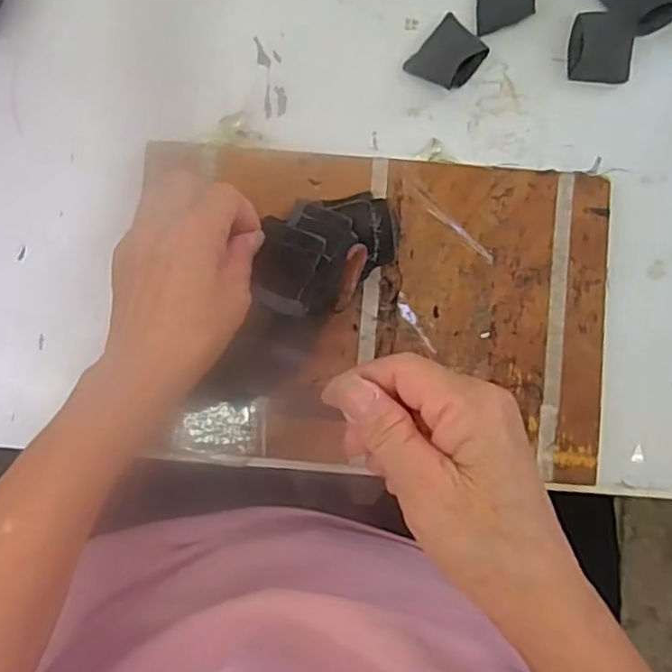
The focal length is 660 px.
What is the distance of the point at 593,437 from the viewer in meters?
0.39

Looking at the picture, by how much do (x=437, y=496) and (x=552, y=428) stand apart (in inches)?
6.56

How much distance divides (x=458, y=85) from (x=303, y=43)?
99mm

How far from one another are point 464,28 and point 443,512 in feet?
0.93

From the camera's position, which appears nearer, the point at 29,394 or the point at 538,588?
the point at 538,588

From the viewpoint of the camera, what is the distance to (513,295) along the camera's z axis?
1.275ft

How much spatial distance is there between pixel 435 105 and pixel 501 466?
0.780ft

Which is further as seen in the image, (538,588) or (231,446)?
(231,446)

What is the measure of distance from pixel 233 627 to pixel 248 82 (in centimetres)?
30.0

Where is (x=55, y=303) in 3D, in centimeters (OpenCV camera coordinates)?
(-16.8, -2.0, 38.9)

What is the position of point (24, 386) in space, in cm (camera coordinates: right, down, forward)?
(-18.3, 2.9, 38.8)

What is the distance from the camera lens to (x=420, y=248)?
38.5 centimetres

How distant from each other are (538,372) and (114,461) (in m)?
0.24

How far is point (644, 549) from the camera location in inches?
46.45

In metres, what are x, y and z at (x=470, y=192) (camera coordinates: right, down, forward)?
(0.078, -0.085, 0.386)

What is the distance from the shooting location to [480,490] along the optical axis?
0.24m

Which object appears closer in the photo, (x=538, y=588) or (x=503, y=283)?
(x=538, y=588)

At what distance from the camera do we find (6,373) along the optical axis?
0.39 metres

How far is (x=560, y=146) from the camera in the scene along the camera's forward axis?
15.75 inches

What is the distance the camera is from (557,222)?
1.277 ft

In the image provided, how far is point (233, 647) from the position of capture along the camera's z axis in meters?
0.32
